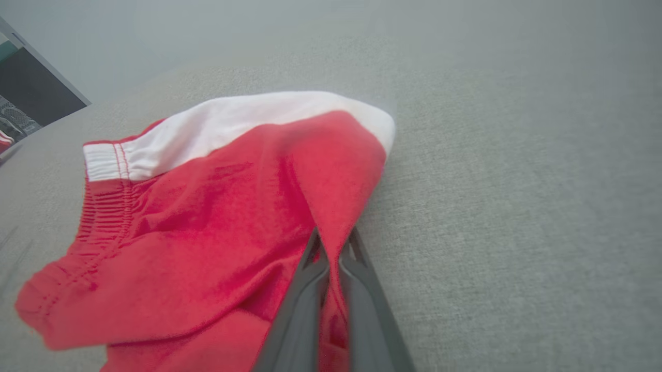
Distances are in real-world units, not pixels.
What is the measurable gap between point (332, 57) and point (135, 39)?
2.338 ft

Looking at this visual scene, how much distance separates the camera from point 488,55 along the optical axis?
182 millimetres

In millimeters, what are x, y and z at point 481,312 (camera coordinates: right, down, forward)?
(62, 43, 102)

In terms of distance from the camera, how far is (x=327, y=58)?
23.8cm

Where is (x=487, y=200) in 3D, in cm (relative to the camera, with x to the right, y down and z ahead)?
(7.7, -0.3, 12.2)

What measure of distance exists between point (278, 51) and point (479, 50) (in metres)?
0.203

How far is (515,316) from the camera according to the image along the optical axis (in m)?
0.098

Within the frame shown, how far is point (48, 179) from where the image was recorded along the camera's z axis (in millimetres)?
262

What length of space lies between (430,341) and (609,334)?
2.53 inches

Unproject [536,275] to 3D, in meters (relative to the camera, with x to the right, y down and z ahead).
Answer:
(0.085, 0.028, 0.102)

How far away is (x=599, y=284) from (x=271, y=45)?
1.162 feet

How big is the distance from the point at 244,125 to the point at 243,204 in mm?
41

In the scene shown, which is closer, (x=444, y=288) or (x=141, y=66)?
(x=444, y=288)

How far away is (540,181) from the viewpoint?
0.121m

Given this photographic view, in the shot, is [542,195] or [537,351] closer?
[537,351]

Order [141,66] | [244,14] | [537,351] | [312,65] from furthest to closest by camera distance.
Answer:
[141,66]
[244,14]
[312,65]
[537,351]

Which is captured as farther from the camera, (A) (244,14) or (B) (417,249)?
(A) (244,14)

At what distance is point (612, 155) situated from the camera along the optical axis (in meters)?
0.119

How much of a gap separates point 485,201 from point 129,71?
95.2 centimetres

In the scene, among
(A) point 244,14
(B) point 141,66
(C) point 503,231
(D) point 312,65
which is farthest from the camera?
(B) point 141,66

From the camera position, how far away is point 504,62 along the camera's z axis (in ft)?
0.567

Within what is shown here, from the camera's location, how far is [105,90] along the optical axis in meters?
0.749

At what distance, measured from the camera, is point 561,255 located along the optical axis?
0.338 feet
